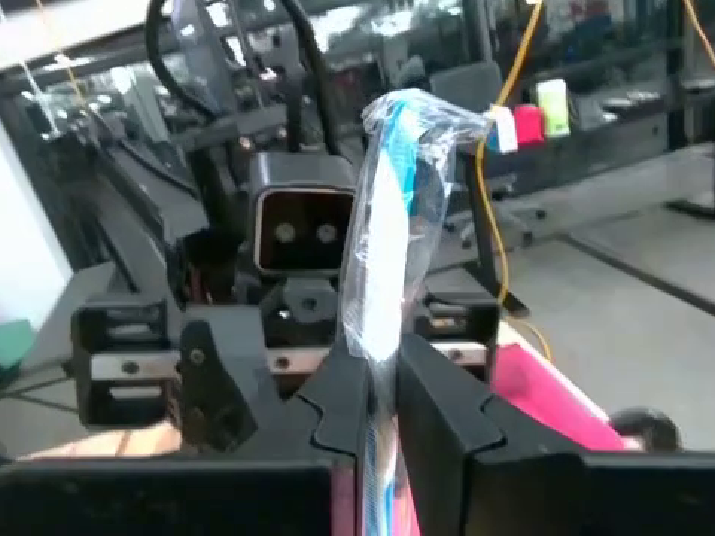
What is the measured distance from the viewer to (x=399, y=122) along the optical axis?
0.104 metres

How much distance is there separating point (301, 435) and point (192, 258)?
250 millimetres

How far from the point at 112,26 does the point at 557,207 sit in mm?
3444

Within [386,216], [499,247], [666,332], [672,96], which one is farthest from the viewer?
[499,247]

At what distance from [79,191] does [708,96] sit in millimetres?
2769

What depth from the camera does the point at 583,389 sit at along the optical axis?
6.084 ft

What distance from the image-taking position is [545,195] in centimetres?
398.9

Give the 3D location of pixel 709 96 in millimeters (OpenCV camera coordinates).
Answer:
(1651, -808, 2307)

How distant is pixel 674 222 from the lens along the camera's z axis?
3.043 m

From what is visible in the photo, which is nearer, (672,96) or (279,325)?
(279,325)

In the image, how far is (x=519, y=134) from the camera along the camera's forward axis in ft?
7.153

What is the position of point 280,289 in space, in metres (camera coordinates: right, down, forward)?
(-0.035, 0.010, 0.217)

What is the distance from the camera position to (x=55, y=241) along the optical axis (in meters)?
3.285

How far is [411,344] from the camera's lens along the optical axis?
9.8 centimetres

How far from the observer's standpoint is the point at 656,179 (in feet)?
12.417

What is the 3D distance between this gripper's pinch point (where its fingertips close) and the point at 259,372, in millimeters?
64

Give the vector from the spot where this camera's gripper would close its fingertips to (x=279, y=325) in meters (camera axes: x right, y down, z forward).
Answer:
(-0.040, 0.007, 0.100)

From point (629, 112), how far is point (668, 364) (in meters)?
1.165

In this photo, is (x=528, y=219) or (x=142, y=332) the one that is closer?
(x=142, y=332)

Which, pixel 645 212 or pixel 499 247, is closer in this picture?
pixel 499 247

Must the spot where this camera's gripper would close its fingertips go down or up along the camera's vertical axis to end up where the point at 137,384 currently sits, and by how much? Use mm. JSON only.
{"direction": "down", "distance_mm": 31}

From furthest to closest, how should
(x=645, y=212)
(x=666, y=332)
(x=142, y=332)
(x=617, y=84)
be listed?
(x=617, y=84) → (x=645, y=212) → (x=666, y=332) → (x=142, y=332)

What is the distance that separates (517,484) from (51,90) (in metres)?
3.932

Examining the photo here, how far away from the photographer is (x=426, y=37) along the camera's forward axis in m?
3.730

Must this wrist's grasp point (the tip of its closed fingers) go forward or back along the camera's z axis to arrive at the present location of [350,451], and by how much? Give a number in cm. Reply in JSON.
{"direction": "back", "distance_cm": 5.1}

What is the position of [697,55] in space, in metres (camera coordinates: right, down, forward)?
(2.716, -1.697, 3.925)

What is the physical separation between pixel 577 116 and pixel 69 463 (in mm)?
2611
